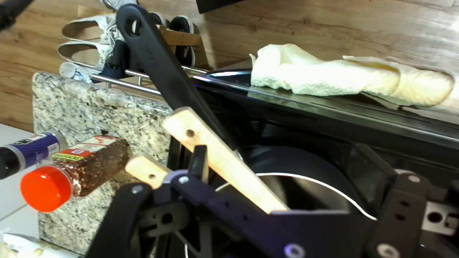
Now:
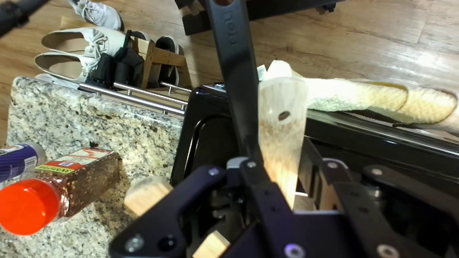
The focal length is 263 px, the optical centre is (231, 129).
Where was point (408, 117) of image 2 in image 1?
[402, 101]
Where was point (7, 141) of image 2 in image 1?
[34, 129]
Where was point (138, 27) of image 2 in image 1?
[154, 8]
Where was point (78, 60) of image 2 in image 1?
[95, 47]
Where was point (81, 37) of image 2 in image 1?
[96, 25]
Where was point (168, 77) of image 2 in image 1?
[184, 57]
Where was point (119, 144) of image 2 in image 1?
[125, 132]
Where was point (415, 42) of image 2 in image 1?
[448, 6]
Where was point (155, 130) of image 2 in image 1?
[155, 118]
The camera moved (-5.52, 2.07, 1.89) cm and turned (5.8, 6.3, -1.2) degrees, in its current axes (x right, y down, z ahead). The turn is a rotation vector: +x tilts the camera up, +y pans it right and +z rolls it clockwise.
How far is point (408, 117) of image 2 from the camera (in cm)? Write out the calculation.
In image 1: (402, 101)
Lens distortion: small
With the camera's turn undone = (402, 101) rotated by (-5.8, -6.3, 1.2) degrees = (363, 132)
Disparity in x = 363 - 408 = -45 px
Pixels from centre = 363 - 231 = 132 px
Depth = (focal length × move right - pixels from centre × move ahead) / disparity = (263 × (-5.52) - 132 × 1.89) / (-45) = (-1451.76 - 249.48) / (-45) = -1701.24 / (-45) = 37.8 cm
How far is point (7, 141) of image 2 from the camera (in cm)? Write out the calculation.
In image 1: (34, 129)
Lens distortion: small
With the camera's turn undone = (34, 129) rotated by (-5.8, -6.3, 1.2) degrees = (-17, 152)
Disparity in x = -17 - 7 = -24 px
Pixels from centre = -17 - 231 = -248 px
Depth = (focal length × move right - pixels from centre × move ahead) / disparity = (263 × (-5.52) - (-248) × 1.89) / (-24) = (-1451.76 - (-468.72)) / (-24) = -983.04 / (-24) = 41.0 cm
